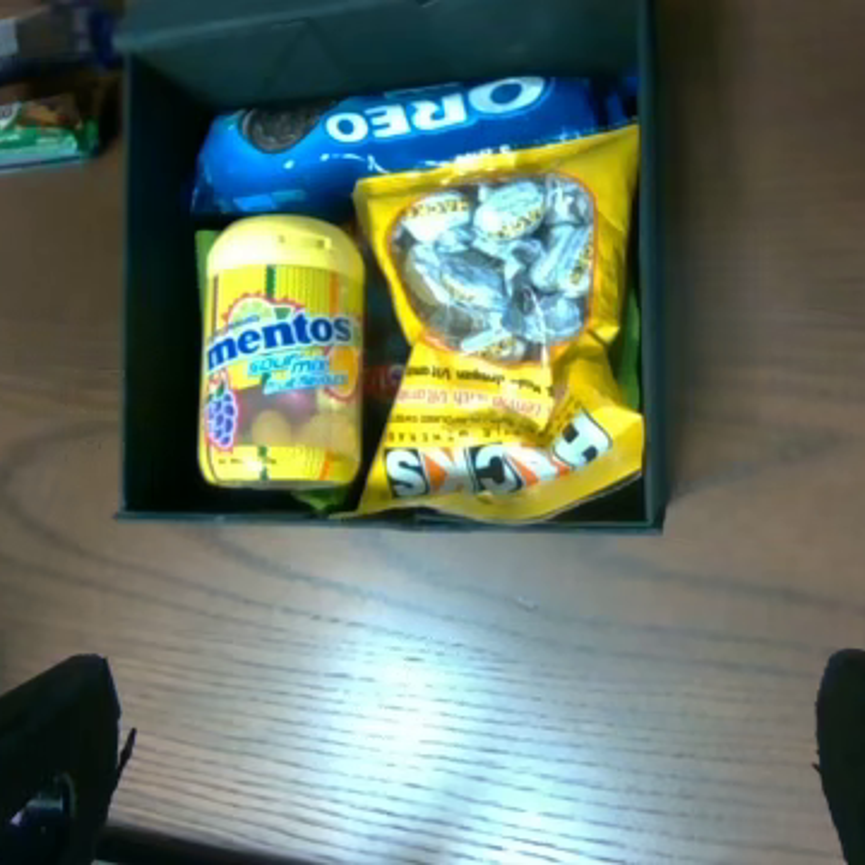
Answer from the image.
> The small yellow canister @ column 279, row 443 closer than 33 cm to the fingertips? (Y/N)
Y
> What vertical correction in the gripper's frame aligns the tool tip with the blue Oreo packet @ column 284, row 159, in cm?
up: 3.9 cm
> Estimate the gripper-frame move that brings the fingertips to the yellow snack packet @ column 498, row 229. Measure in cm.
right: 1.3 cm / up: 2.1 cm / forward: 20.8 cm
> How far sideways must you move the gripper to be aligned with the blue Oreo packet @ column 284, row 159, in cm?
left: 7.1 cm
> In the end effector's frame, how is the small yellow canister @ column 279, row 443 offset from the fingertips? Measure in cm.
left: 5.9 cm / down: 3.9 cm / forward: 15.8 cm
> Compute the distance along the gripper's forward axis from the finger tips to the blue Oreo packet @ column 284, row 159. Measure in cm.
26.0 cm
